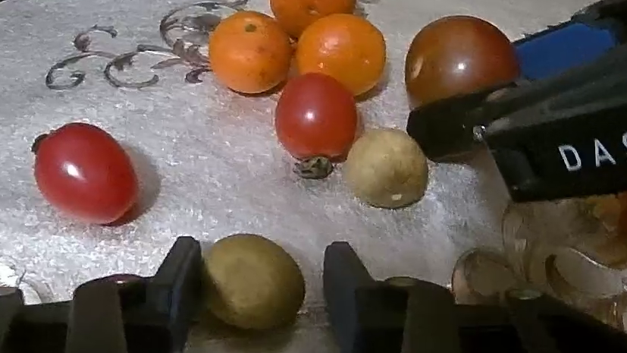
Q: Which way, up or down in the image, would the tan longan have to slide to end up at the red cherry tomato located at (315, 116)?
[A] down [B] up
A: B
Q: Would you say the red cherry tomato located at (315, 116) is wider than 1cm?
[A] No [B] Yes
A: B
